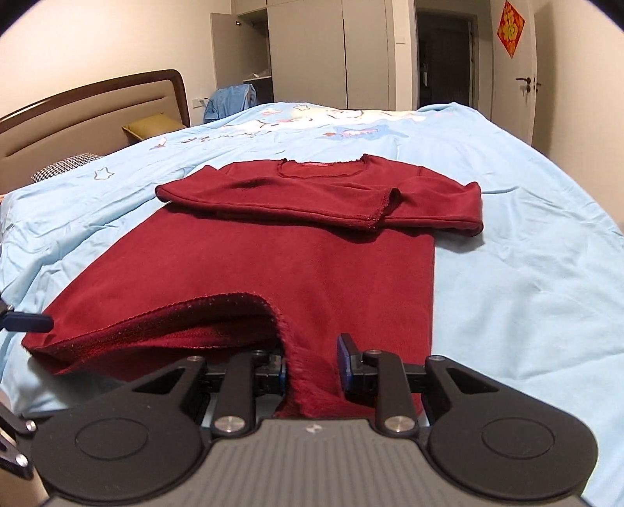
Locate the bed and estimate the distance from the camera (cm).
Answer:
[526,254], 26.5 cm

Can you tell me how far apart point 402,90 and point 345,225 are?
275.6 cm

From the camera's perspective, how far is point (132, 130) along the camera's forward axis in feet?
4.926

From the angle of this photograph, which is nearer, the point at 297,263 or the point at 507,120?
the point at 297,263

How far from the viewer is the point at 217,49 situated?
228.5cm

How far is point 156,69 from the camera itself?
1.791m

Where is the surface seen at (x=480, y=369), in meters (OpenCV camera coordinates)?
(0.117, 0.071, 0.173)

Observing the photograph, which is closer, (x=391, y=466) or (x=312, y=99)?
(x=391, y=466)

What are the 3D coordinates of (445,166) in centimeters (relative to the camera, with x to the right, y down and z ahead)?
(26.1, -20.9, 51.4)

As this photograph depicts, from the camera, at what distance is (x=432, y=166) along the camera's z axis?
51.5 cm

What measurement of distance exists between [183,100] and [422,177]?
2.363 metres

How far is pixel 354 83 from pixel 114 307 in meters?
2.949

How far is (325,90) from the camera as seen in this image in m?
2.547

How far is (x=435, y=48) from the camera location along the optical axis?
2.872 m

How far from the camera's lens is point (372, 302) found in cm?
23.0

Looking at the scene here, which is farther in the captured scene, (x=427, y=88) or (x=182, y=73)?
(x=427, y=88)

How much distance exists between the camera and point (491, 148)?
1.978ft

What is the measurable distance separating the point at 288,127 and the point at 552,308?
1.104m
